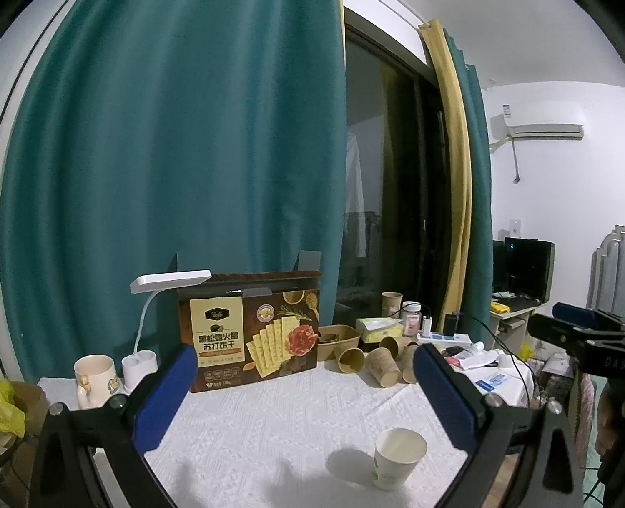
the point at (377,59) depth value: 119.9 cm
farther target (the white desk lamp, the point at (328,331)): The point at (328,331)
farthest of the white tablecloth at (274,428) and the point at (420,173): The point at (420,173)
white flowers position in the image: Not in view
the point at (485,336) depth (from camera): 109.2 cm
